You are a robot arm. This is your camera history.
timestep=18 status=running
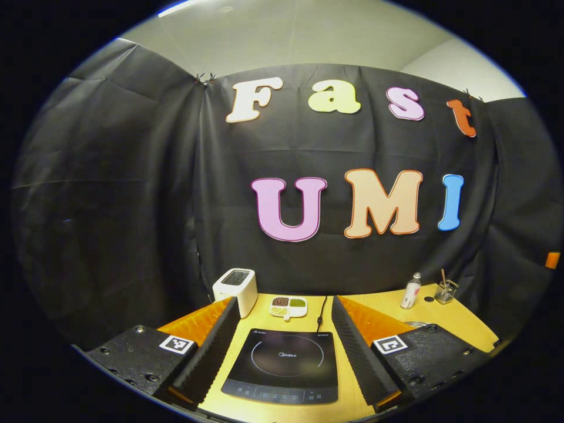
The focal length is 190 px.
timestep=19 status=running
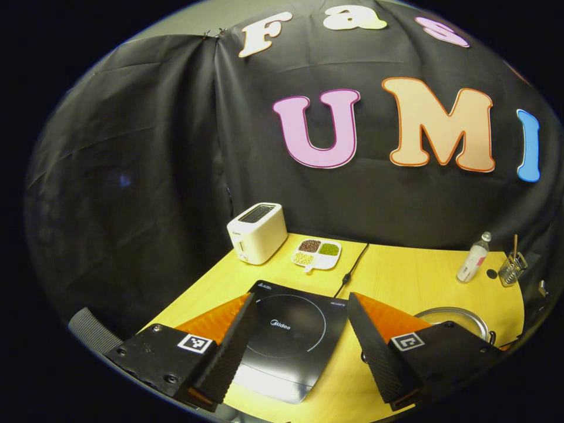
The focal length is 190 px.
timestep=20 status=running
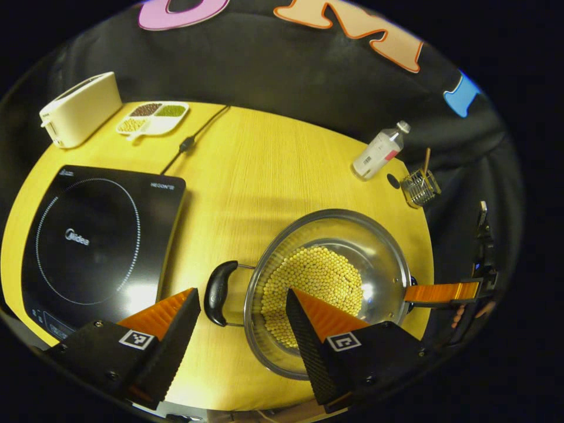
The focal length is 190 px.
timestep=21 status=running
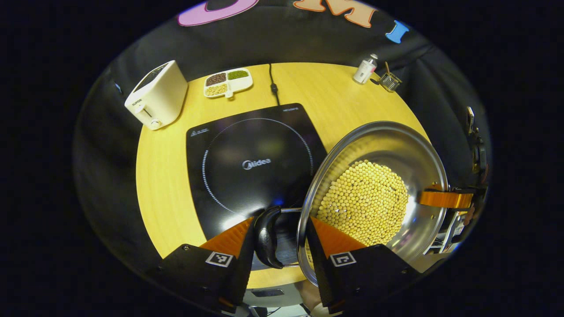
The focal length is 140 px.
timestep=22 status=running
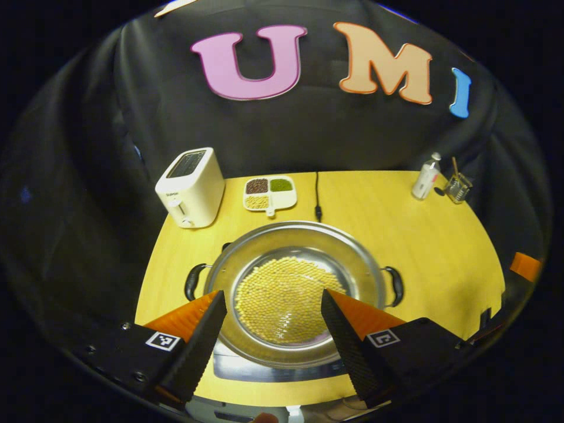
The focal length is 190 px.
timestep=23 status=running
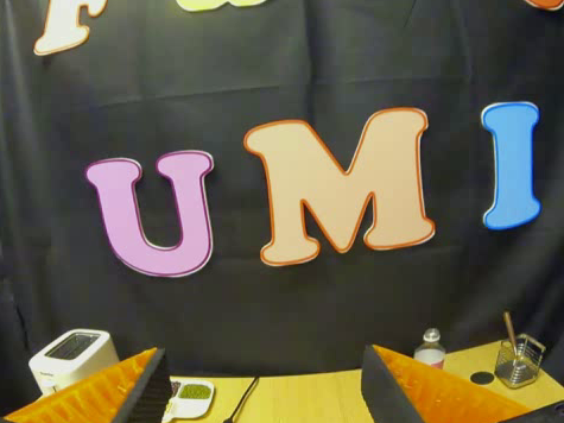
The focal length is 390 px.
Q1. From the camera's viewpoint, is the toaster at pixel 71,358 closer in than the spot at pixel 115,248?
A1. yes

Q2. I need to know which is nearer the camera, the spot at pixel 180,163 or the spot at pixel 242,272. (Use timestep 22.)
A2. spot at pixel 242,272

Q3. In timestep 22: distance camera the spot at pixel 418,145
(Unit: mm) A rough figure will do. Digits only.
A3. 554

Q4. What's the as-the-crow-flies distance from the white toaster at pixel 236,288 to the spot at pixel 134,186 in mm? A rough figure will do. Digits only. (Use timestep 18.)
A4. 542

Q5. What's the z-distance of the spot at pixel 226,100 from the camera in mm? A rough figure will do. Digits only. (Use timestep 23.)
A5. 740

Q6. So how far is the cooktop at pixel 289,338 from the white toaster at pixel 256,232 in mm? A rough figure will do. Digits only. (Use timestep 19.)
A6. 355

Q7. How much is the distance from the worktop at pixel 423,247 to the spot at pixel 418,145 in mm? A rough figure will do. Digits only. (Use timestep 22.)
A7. 460

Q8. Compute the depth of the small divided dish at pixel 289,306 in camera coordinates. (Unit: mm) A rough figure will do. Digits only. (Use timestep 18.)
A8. 691

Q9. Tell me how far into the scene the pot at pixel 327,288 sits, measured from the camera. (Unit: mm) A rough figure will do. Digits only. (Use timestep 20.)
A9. 262

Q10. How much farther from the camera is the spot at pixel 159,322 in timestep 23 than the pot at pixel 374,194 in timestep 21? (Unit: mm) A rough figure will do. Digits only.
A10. 625

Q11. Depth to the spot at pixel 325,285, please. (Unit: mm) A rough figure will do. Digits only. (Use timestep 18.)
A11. 778

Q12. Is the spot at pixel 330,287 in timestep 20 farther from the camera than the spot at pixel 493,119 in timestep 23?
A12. no

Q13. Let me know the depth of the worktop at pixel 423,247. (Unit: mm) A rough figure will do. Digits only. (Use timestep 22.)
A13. 401

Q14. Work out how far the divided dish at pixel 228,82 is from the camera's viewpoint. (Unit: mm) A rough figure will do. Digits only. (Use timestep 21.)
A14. 361

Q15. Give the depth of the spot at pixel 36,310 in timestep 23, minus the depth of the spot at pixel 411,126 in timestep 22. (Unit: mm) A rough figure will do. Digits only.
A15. 315

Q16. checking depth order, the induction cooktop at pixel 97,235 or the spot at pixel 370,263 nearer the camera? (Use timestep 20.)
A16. induction cooktop at pixel 97,235

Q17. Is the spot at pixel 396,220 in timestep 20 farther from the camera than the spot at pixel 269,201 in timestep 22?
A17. no

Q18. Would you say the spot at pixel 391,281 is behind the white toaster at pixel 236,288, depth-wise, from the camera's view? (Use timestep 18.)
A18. yes

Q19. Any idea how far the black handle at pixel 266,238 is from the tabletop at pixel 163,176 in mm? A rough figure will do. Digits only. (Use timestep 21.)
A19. 317

